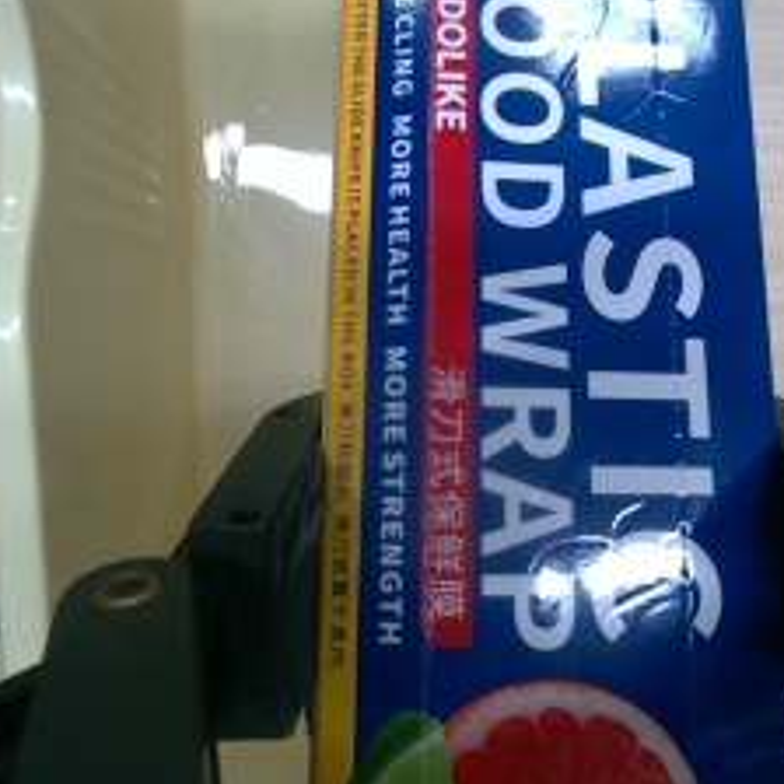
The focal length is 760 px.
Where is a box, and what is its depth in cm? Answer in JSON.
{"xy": [554, 680], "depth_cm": 8.3}
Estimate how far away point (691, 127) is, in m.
0.102
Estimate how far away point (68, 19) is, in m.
0.182
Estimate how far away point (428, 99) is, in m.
0.098
